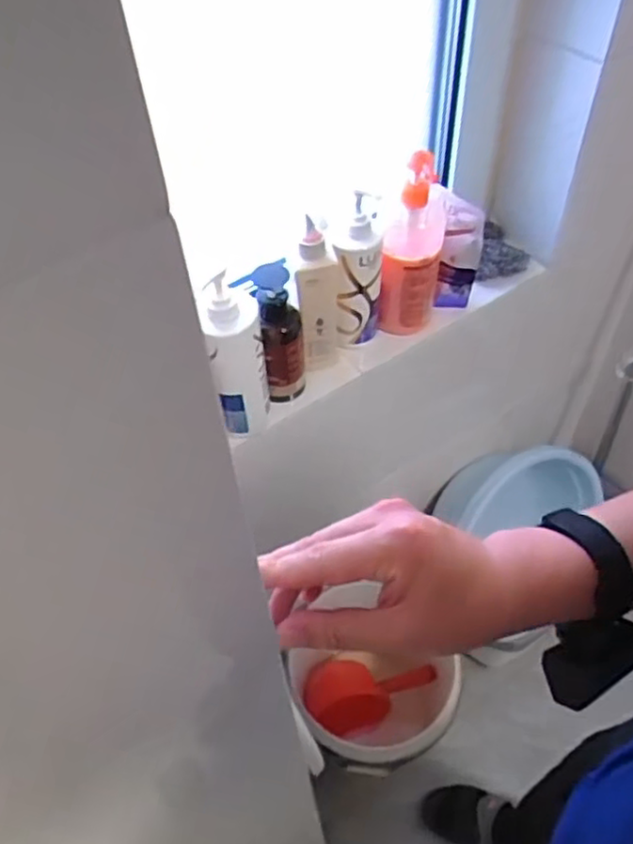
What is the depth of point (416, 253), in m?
0.837
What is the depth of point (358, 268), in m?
0.837
